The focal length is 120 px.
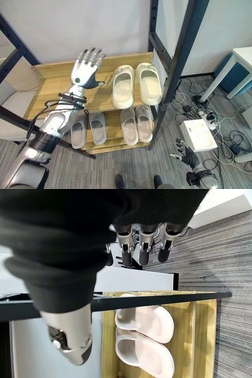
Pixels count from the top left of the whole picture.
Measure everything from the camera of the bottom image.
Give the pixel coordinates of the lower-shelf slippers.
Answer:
[145,340]

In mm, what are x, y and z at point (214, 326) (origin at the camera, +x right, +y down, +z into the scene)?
(394, 159, 510)

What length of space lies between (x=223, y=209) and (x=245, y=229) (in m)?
0.126

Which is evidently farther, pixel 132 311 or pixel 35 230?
pixel 132 311

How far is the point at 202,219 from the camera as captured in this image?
1.843 ft

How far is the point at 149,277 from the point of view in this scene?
63.3 centimetres

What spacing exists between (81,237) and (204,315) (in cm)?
62.3

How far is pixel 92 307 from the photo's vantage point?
0.209 m

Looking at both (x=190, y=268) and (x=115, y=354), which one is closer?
(x=115, y=354)

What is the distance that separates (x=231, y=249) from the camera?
527 millimetres

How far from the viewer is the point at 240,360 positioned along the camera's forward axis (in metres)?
0.499

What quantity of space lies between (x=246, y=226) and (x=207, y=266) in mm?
204

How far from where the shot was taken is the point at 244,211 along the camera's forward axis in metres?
0.483

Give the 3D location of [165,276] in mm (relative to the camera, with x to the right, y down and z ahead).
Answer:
(257, -70, 701)

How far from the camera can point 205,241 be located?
61.2 centimetres

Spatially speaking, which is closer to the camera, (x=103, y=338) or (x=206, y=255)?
(x=103, y=338)

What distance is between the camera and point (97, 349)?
46.3 cm

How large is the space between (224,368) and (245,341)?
0.163 metres
